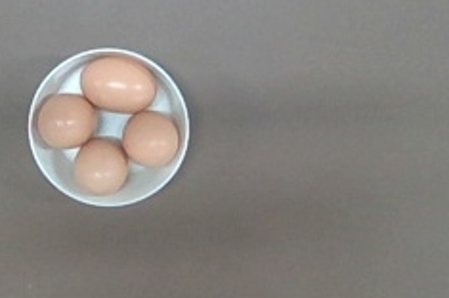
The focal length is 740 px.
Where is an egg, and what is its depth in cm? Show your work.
Position in the image: (117, 83)
Endpoints: (81, 84), (155, 84)
Span in pixels = 155 − 81 = 74 px
Actual span ≈ 5.5 cm
Depth = focal length × actual span ÷ span in pixels = 740 × 5.5 ÷ 74 = 55.0 cm
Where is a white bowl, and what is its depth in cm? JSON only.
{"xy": [144, 182], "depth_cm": 56.3}
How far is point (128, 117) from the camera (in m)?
0.581
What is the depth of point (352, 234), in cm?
61.2
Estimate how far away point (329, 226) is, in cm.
61.1
